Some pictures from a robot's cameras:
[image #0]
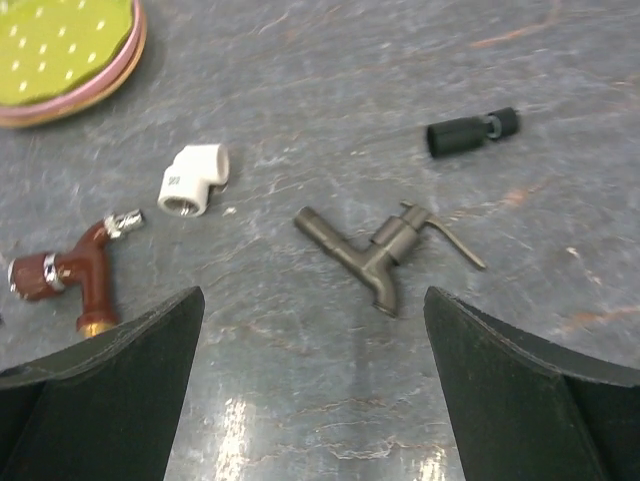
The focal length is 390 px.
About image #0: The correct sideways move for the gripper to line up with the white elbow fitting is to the left.
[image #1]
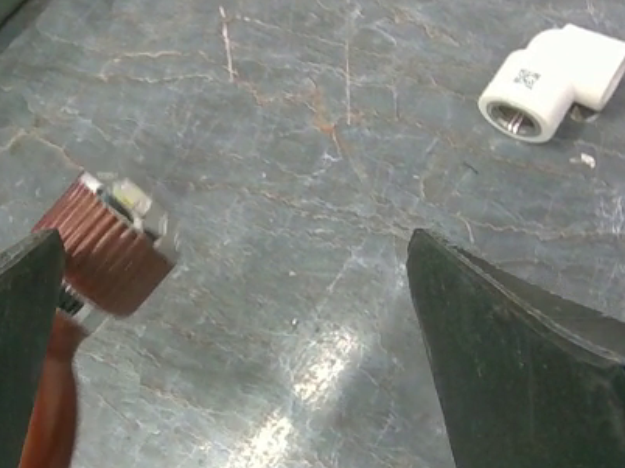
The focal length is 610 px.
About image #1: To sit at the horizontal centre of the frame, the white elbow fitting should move left.
